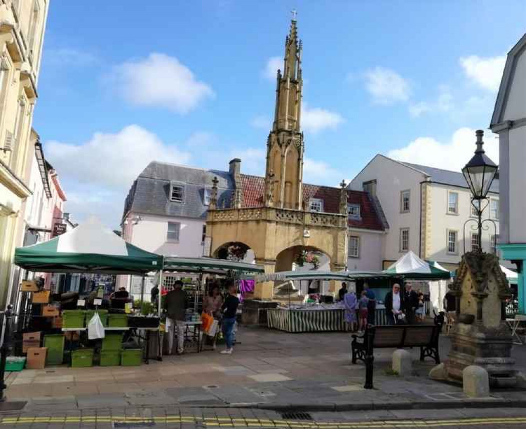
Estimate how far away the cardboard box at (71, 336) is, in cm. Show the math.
Edge pixels: (64, 334), (80, 335)
Real size ≈ 34.0 cm
Size in pixels = sqrt((80 - 64)^2 + (335 - 334)^2) = 16 px
Focal length ≈ 480 px
Depth = focal length * real size / size in pixels = 480 * 34.0 / 16 = 1020.0 cm
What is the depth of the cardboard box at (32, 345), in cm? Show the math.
Edge pixels: (22, 346), (40, 346)
Real size ≈ 36.2 cm
Size in pixels = 40 - 22 = 18 px
Depth = focal length * real size / size in pixels = 480 * 36.2 / 18 = 965.3 cm
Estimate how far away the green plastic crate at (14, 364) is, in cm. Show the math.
Edge pixels: (5, 364), (25, 364)
Real size ≈ 36.4 cm
Size in pixels = 25 - 5 = 20 px
Depth = focal length * real size / size in pixels = 480 * 36.4 / 20 = 873.6 cm
